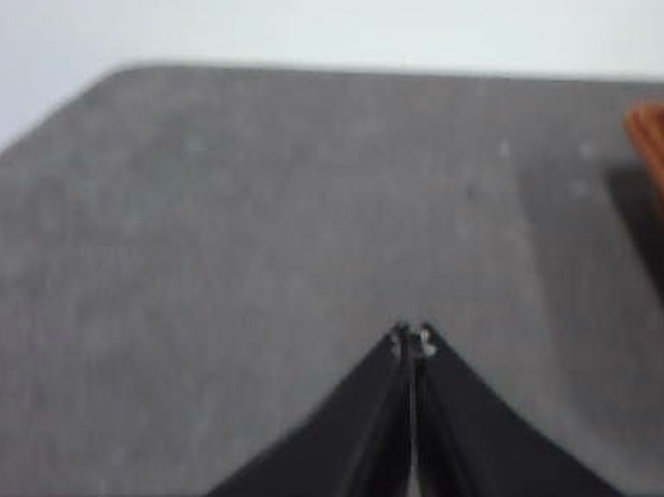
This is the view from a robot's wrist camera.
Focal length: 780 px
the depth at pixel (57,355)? 36.1 cm
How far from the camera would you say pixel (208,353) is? 36.0 cm
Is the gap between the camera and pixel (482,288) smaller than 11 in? No
